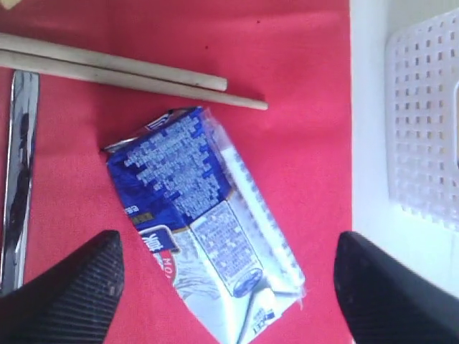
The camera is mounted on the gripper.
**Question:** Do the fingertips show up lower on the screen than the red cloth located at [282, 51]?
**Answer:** yes

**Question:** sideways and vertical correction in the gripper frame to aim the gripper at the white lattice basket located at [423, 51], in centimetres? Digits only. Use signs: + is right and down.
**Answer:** (11.6, -5.9)

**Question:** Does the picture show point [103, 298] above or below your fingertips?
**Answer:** below

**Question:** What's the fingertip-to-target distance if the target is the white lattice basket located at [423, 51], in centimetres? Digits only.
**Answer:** 17.6

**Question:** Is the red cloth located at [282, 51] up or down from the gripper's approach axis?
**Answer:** up

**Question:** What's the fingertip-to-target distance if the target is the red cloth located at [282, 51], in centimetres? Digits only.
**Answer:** 12.6

